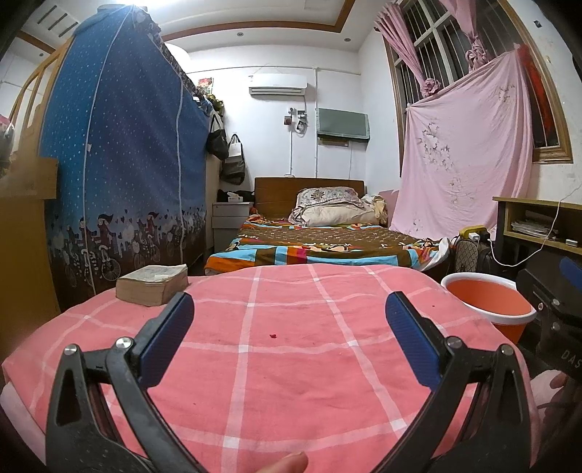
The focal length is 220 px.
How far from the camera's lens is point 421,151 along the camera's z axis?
5.226 feet

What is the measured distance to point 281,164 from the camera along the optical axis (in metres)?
2.778

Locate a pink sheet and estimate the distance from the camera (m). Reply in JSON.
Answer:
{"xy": [462, 164], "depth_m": 1.124}

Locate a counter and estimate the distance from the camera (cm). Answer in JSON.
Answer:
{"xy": [309, 400], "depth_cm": 12.7}

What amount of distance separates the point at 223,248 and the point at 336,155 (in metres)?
1.845

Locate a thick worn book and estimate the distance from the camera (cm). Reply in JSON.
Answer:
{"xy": [153, 284], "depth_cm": 26.9}

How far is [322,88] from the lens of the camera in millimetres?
2659

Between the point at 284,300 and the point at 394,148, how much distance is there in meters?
2.315

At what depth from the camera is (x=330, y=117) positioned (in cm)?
265.8

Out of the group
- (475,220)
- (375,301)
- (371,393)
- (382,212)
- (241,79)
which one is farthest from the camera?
(241,79)

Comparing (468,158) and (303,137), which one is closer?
(468,158)

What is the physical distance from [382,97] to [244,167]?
1947 mm

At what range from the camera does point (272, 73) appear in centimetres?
246.8

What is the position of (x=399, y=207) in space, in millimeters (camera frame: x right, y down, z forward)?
(1061, -231, 1909)

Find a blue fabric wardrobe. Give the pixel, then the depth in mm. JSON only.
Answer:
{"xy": [120, 164], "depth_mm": 704}

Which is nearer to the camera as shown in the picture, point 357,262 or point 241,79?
point 357,262

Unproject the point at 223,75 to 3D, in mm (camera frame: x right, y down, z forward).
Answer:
(-912, -2248, 2544)

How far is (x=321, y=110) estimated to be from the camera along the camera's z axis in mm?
2646

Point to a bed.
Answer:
(320, 244)

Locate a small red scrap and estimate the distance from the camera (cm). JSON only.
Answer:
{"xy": [272, 335], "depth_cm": 20.7}

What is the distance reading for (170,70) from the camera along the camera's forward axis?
0.974 metres

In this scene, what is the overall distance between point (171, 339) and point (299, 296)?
24.7cm

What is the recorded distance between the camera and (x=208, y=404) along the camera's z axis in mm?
115
